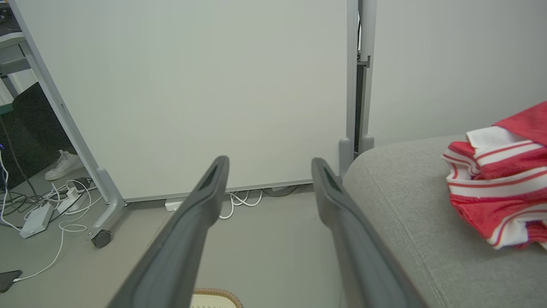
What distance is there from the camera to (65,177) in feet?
4.549

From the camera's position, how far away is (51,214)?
3.226 ft

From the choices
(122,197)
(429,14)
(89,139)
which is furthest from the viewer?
(122,197)

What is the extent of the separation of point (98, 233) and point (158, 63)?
2.144 ft

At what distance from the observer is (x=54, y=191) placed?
1.112 m

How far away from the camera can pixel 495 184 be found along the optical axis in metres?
0.195

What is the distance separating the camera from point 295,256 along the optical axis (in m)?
0.637

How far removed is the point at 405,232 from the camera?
0.882ft

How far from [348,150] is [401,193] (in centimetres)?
45.2

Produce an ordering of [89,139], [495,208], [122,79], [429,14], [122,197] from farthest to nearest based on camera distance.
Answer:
1. [122,197]
2. [89,139]
3. [122,79]
4. [429,14]
5. [495,208]

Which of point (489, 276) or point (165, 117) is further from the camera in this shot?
point (165, 117)

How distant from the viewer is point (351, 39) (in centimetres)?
59.3

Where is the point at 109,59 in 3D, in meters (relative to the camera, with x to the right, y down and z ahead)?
(-0.508, -0.292, 0.621)

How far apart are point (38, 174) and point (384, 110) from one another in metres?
2.262

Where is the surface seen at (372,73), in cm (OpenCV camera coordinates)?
(29.9, -24.5, 63.4)

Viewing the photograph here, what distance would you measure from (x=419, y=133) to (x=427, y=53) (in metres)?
0.262

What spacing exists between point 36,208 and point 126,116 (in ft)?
2.986

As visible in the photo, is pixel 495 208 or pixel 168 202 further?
pixel 168 202

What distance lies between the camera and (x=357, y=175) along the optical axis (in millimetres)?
429

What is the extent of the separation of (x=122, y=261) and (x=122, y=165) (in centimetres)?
34.9

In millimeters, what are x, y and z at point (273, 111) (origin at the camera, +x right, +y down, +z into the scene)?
(-3, -140, 697)

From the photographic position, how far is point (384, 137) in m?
0.739

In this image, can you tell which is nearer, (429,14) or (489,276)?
(489,276)
